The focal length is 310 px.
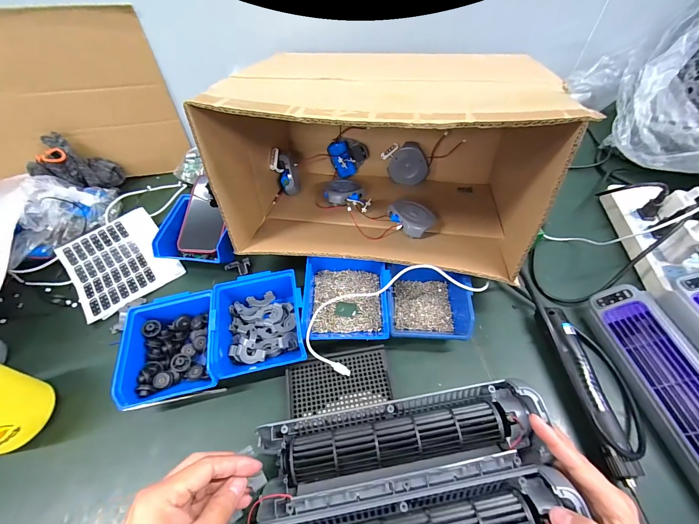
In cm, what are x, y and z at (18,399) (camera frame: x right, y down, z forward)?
(-40.2, 16.7, 37.8)

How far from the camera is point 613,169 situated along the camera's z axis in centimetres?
63.8

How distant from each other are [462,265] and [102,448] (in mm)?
550

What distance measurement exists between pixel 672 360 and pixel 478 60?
461mm

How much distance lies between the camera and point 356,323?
0.454m

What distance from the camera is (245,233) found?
1.631ft

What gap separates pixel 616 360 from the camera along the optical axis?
417 mm

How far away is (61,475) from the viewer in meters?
0.395

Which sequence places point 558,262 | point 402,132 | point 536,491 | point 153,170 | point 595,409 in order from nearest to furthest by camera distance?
point 536,491, point 595,409, point 558,262, point 402,132, point 153,170

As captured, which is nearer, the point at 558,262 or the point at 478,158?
the point at 558,262

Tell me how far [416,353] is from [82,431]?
0.459 meters

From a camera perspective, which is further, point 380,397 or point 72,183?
point 72,183

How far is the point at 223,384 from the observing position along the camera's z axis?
16.65 inches

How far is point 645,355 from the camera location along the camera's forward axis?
0.393 m

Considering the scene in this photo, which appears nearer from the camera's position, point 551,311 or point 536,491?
point 536,491

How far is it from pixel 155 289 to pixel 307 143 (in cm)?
39.8

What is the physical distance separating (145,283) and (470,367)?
1.774ft

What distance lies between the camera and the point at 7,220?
52.4 cm

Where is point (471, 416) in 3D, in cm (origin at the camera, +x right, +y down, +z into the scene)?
(13.4, 17.0, 34.4)

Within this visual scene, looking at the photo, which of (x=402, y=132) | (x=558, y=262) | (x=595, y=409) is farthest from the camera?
(x=402, y=132)

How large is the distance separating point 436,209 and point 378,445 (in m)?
0.404

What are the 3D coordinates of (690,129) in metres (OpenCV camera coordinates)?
(0.616, -0.240, 0.564)

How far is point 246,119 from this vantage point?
0.467 meters
